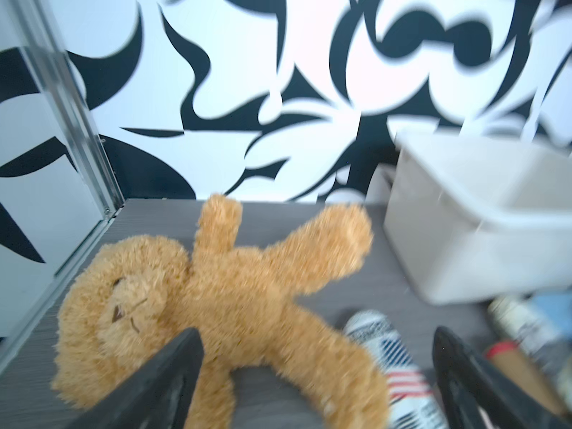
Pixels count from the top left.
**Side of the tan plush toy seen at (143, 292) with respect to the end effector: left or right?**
Left

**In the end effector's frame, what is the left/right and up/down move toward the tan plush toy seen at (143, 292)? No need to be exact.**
Left by 0.14 metres; down by 0.06 metres

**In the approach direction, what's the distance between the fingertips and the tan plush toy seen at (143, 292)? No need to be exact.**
0.09 metres

